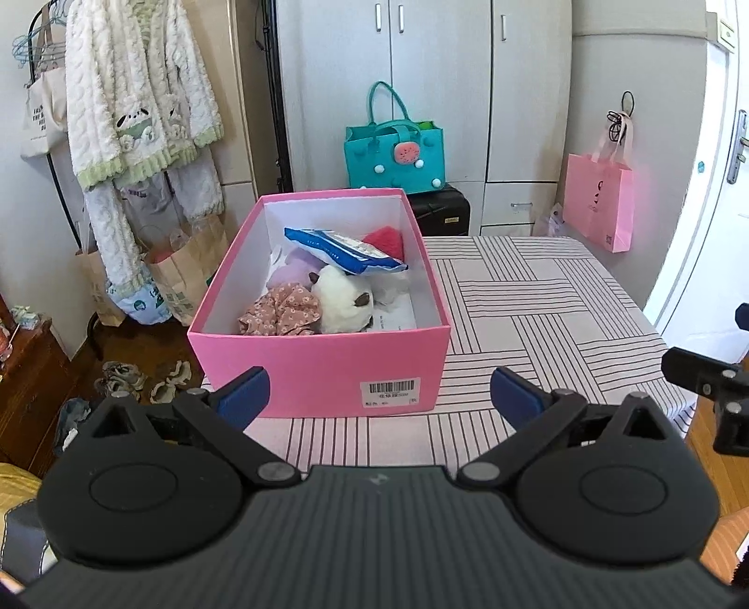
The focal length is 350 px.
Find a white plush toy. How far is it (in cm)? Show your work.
Location: (347, 303)
Endpoints: (320, 304), (371, 291)
Size in the image = sqrt((371 - 320)^2 + (304 - 291)^2) = 53 px
Physical size: about 5.5 cm
Depth = focal length * physical size / size in the image = 350 * 5.5 / 53 = 36.3 cm
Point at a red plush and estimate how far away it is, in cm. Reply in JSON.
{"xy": [388, 240], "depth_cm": 48.3}
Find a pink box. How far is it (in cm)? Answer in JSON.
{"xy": [328, 375], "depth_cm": 26.6}
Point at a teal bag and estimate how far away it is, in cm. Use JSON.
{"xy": [401, 153], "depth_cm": 93.7}
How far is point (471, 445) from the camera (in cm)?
27.9
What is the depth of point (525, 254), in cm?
54.0
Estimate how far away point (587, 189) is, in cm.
97.2
